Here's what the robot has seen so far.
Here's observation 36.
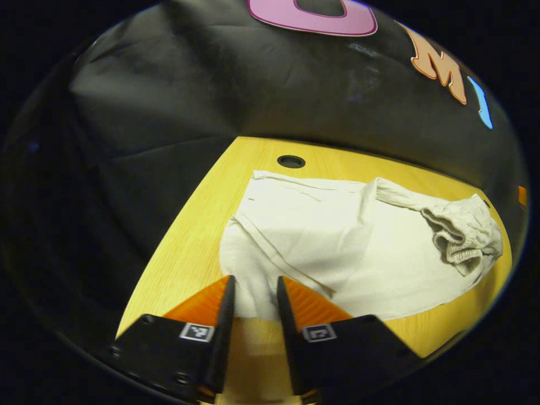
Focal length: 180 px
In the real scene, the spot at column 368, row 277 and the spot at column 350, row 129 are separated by 35 cm, point to point.
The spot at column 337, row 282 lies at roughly 14 cm from the camera.
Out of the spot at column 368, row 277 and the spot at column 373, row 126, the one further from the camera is the spot at column 373, row 126.
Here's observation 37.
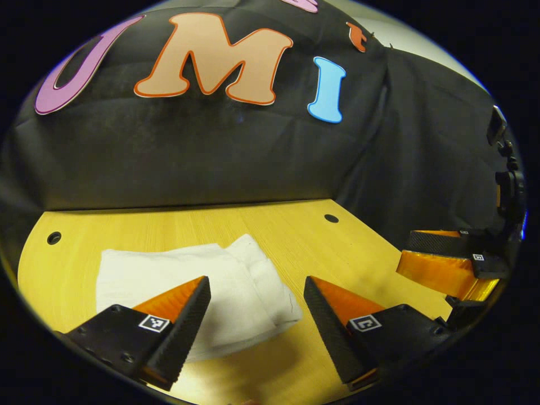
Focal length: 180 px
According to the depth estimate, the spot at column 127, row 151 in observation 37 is 25 cm from the camera.
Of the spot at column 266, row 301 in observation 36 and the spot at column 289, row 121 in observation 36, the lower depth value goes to the spot at column 266, row 301 in observation 36.
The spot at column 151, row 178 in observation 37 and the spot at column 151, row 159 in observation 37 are 5 cm apart.
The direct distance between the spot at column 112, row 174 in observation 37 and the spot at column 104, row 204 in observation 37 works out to 9 cm.
